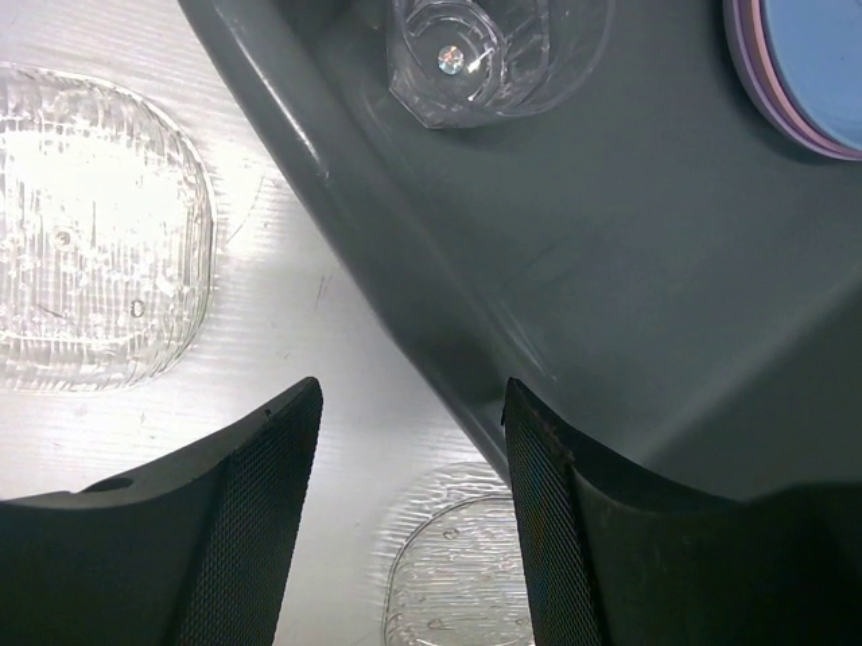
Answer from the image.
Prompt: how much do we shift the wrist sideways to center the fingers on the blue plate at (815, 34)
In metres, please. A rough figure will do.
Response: Approximately 0.21 metres to the right.

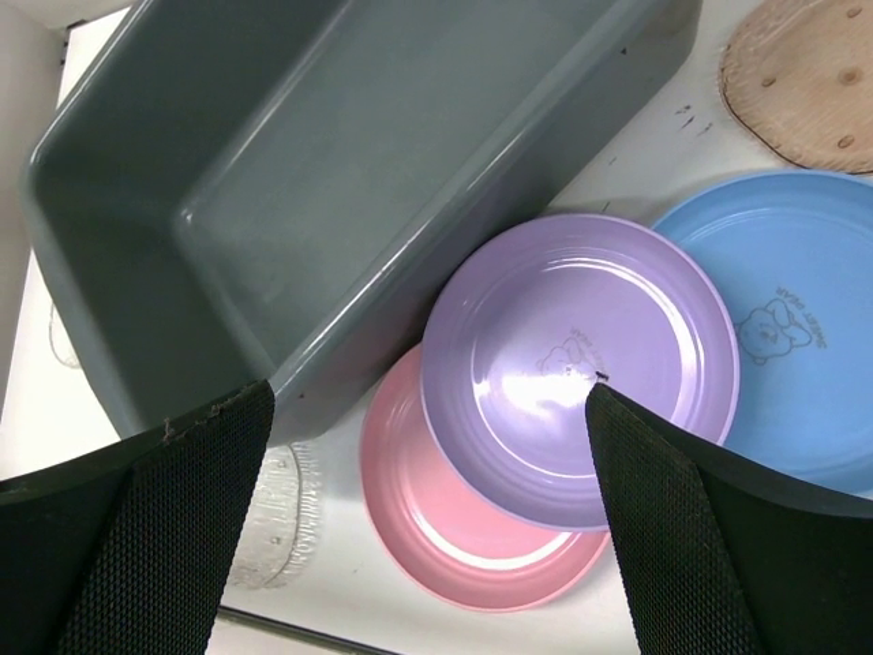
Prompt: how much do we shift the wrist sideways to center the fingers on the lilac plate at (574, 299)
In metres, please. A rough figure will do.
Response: Approximately 0.09 metres to the right.

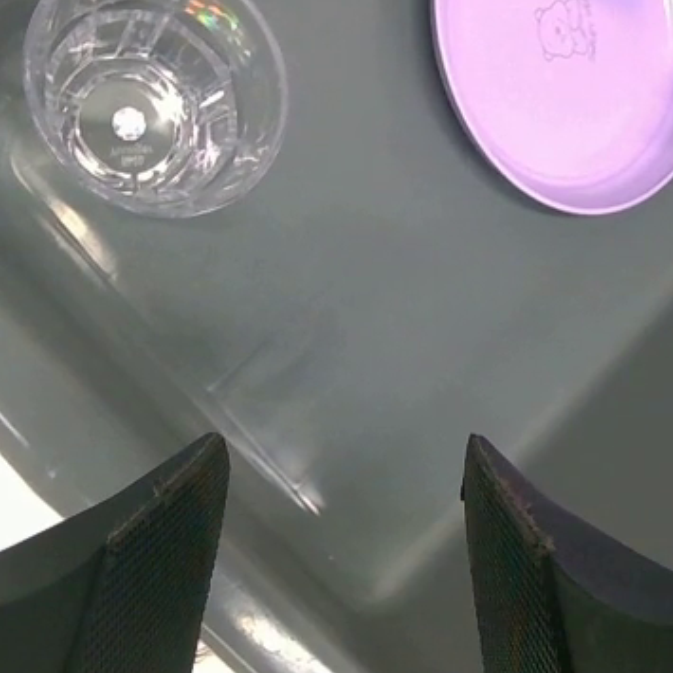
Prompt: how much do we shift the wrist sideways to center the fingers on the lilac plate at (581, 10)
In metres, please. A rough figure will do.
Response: Approximately 0.12 metres to the right.

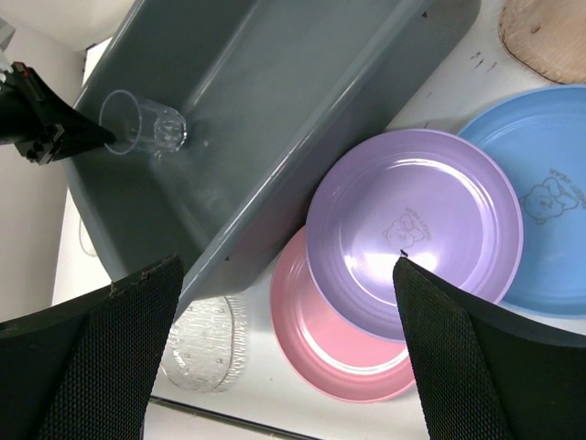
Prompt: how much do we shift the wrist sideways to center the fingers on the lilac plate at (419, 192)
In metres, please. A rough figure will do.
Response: Approximately 0.12 metres to the right.

